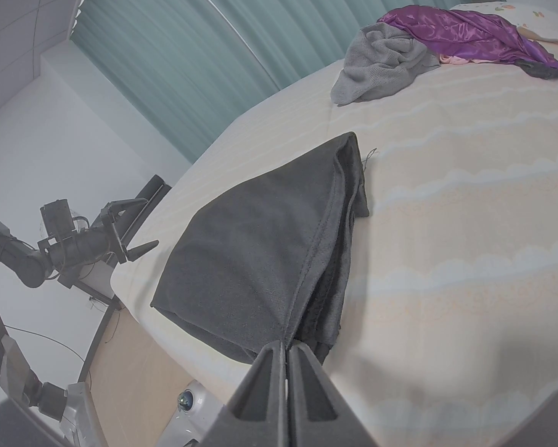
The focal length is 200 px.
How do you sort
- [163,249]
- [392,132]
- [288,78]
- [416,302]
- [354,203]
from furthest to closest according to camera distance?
[288,78] → [163,249] → [392,132] → [354,203] → [416,302]

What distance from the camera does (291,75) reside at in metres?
1.386

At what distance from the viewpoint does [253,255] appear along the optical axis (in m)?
0.171

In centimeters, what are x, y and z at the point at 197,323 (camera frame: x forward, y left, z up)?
(15.8, 7.4, -8.9)

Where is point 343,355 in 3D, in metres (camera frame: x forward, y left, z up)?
(0.097, -0.038, -0.076)

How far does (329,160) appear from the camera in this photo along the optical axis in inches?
7.23

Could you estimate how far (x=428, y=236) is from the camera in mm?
113

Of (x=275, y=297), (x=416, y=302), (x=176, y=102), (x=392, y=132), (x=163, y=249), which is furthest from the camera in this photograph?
(x=176, y=102)

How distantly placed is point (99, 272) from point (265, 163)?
2656mm

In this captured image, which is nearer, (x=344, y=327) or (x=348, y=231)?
(x=344, y=327)

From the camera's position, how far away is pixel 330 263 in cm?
12.6

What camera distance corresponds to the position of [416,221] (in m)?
0.125

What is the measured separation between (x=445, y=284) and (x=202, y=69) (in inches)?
85.77

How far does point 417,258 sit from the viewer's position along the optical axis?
4.29 inches

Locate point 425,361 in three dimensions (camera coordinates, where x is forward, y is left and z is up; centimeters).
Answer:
(7.0, -7.4, -6.7)

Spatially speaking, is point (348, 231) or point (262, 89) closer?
point (348, 231)

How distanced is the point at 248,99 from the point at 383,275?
196.8 centimetres

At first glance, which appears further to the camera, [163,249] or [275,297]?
[163,249]

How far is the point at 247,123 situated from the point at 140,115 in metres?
2.115

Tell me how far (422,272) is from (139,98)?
2.936 meters

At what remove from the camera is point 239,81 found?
5.049ft

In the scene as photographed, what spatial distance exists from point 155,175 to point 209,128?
89.3 cm

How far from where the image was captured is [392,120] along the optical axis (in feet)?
0.741
